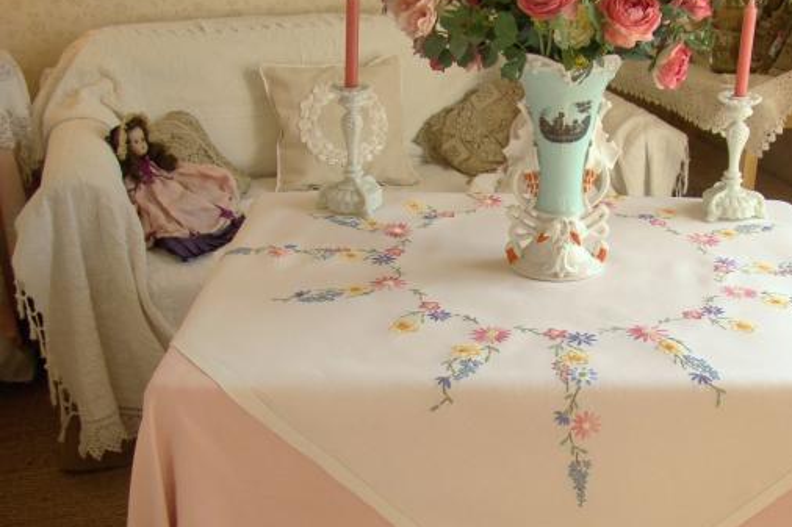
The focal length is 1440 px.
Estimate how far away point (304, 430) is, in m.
2.06
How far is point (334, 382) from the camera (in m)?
2.06
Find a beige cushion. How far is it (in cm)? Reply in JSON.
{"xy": [332, 121], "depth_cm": 348.2}
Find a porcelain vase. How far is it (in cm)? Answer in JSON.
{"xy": [561, 174], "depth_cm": 228.8}
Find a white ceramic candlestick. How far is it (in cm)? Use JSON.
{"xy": [731, 179], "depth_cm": 251.9}
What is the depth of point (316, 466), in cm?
206.7
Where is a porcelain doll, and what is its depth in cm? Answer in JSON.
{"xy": [176, 194], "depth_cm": 316.7}
